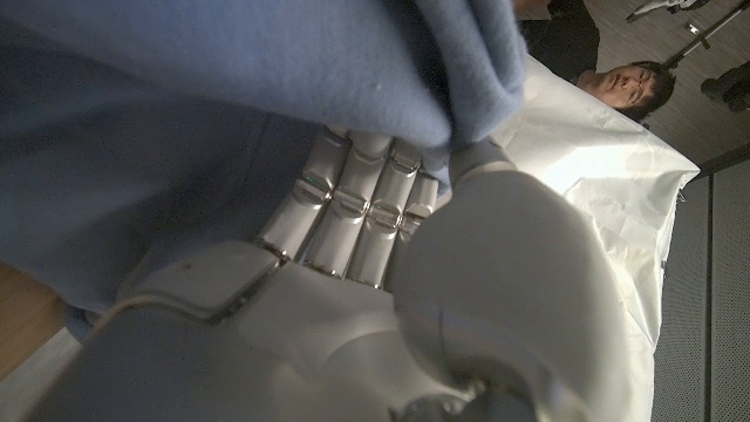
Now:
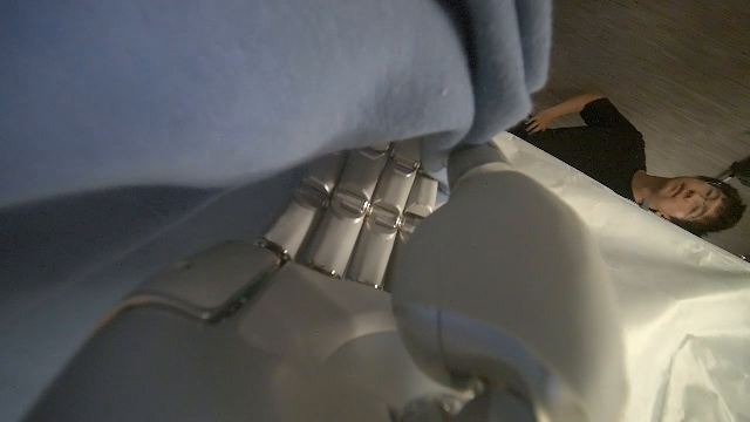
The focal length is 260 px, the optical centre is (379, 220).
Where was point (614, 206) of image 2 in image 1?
[545, 80]
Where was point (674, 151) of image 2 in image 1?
[620, 48]
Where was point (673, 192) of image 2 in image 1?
[611, 84]
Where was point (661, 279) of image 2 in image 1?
[568, 134]
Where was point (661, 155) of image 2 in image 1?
[609, 53]
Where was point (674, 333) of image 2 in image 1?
[570, 174]
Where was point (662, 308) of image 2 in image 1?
[563, 154]
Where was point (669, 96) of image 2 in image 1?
out of view
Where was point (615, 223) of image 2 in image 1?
[544, 94]
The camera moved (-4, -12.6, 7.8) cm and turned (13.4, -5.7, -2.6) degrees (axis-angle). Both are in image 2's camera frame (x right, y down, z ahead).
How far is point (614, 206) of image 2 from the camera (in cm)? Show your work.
In image 1: (545, 80)
Lens distortion: small, but non-square pixels can throw off triangulation
Estimated depth: about 61.6 cm
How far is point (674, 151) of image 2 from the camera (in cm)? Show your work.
In image 1: (620, 48)
Lens distortion: small, but non-square pixels can throw off triangulation
Estimated depth: about 123.2 cm
